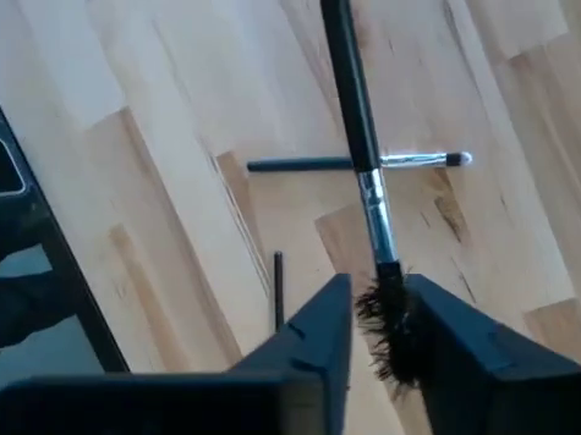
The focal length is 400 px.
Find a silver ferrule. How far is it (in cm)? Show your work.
Position in the image: (370, 179)
Edge pixels: (369, 172), (387, 261)
Size in the image = sqrt((387 - 369)^2 + (261 - 172)^2) = 91 px
True size ≈ 2.1 cm
Depth = focal length * true size / size in the image = 400 * 2.1 / 91 = 9.2 cm
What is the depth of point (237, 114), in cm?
25.6
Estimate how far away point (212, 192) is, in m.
0.268
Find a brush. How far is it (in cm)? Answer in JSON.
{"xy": [389, 317], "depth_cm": 9.1}
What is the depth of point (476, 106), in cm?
22.9
